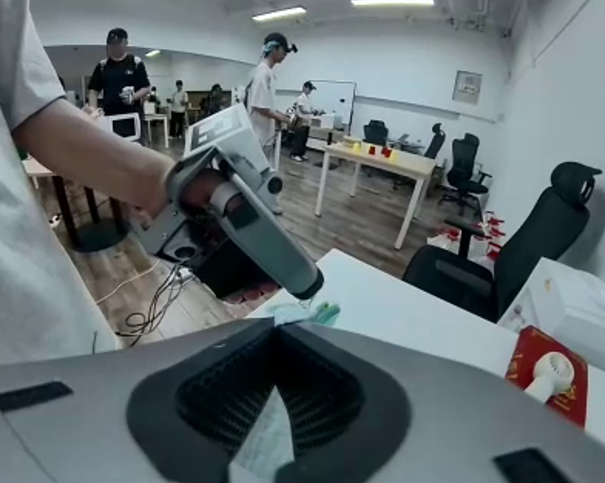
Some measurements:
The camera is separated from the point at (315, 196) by 3.2 m.
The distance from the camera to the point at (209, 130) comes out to 0.2 m.
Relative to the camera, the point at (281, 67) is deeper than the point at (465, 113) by 1.4 m.
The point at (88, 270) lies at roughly 1.4 m from the camera.
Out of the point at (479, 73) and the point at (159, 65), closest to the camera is the point at (479, 73).
